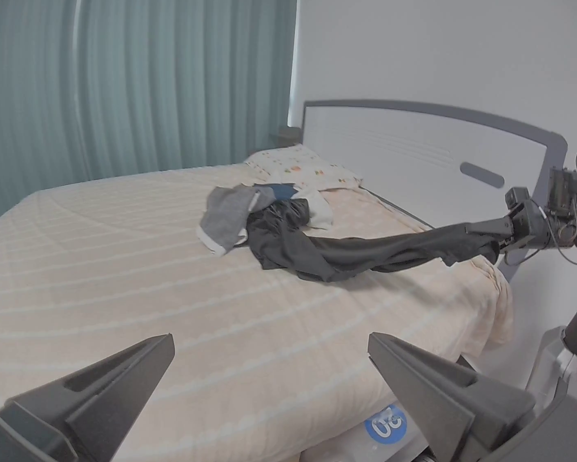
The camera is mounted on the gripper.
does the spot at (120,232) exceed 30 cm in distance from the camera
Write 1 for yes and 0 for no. 1
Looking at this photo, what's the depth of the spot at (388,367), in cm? 8.0
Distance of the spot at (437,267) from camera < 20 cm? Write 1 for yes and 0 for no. 0
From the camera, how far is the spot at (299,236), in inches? 21.7
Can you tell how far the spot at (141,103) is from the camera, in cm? 119.7
